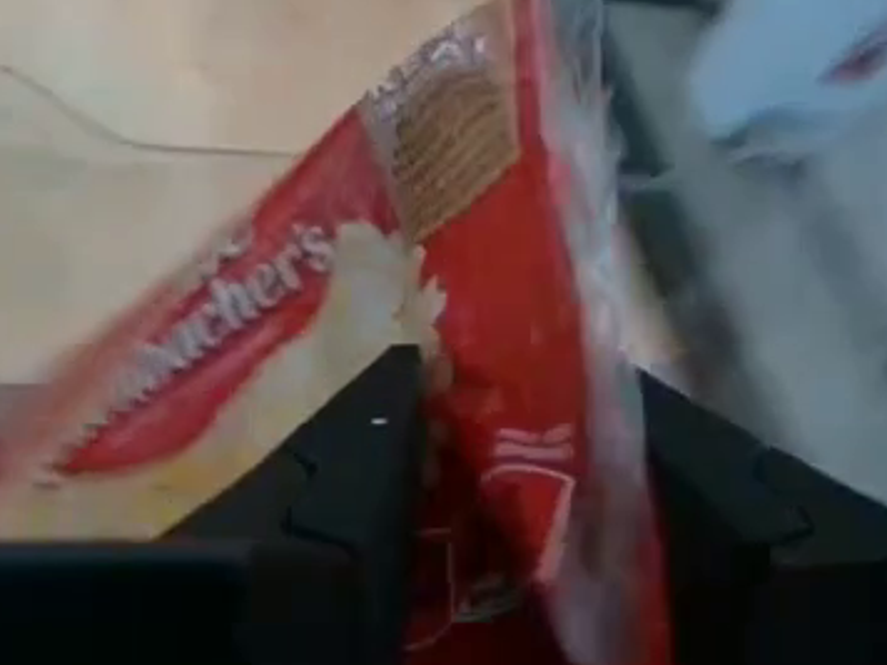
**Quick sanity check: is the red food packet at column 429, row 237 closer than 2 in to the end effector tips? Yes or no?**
Yes

